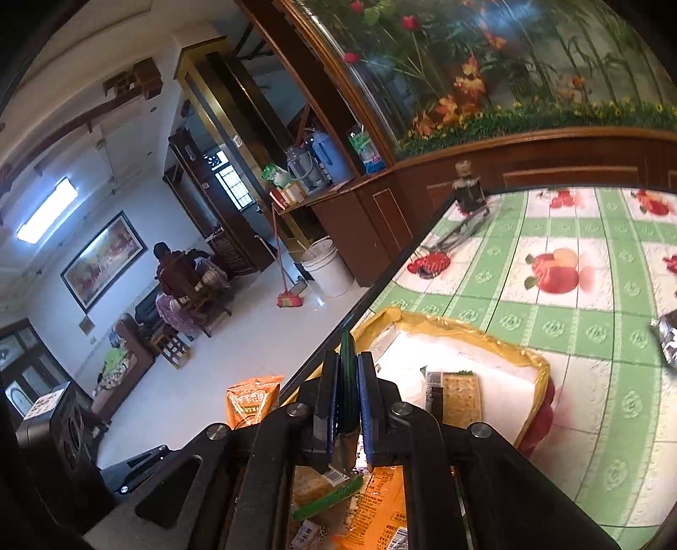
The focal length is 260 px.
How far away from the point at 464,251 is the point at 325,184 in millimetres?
1369

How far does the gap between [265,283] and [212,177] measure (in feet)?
5.670

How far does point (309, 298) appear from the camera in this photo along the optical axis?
2.211 meters

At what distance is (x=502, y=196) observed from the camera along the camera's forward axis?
41.8 centimetres

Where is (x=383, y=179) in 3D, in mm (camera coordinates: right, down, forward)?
(204, -590, 1271)

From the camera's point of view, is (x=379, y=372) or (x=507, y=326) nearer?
(x=507, y=326)

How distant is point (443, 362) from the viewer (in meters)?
0.233

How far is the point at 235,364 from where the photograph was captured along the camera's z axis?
200.6 centimetres

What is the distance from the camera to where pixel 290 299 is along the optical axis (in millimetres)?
2208

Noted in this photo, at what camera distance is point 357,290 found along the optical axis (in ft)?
6.283

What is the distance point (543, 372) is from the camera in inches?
5.49

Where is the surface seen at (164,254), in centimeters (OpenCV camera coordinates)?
(-206.4, -42.5, 244.5)

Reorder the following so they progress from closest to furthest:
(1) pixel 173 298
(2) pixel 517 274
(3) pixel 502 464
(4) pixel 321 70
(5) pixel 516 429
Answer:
(3) pixel 502 464 < (5) pixel 516 429 < (2) pixel 517 274 < (4) pixel 321 70 < (1) pixel 173 298

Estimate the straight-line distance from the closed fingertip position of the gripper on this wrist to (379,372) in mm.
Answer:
151

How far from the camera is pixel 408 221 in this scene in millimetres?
1407

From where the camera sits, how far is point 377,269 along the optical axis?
1.654 meters

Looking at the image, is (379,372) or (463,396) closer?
(463,396)

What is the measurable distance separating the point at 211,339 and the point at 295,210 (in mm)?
1825

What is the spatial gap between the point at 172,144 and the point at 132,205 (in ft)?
5.861

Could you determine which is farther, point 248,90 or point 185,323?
point 185,323

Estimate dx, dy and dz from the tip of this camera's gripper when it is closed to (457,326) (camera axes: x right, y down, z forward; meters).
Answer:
(0.098, -0.005, 0.086)

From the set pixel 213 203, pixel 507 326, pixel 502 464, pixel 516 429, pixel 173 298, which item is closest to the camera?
pixel 502 464

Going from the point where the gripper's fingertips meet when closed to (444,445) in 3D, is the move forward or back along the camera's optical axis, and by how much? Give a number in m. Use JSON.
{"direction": "back", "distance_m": 0.072}

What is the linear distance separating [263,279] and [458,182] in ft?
10.214

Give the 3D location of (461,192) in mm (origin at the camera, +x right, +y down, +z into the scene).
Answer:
(217, -185, 427)

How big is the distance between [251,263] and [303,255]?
75.76 inches

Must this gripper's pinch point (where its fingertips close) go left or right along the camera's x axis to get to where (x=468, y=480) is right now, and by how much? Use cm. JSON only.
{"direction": "right", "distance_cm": 3.2}
